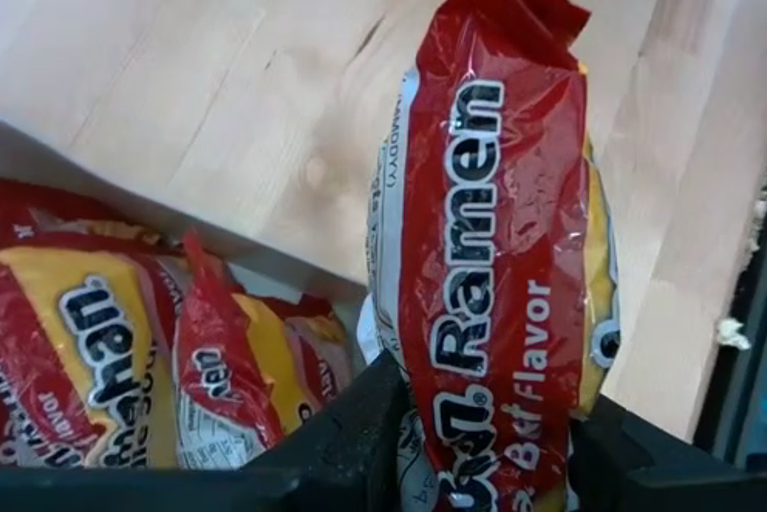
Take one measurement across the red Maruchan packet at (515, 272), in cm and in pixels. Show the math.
Physical size ~ 3.8 cm
Edge pixels: (369, 279), (616, 268)
Apparent size = sqrt((616 - 369)**2 + (279 - 268)**2) = 247 px
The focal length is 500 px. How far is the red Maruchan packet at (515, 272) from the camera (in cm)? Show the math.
Depth = focal length * physical size / apparent size = 500 * 3.8 / 247 = 7.7 cm
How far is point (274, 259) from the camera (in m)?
0.226
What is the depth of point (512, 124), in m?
0.073
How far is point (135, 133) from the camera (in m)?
0.239
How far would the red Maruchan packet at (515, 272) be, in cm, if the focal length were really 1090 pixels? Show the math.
Depth = focal length * physical size / apparent size = 1090 * 3.8 / 247 = 16.8 cm
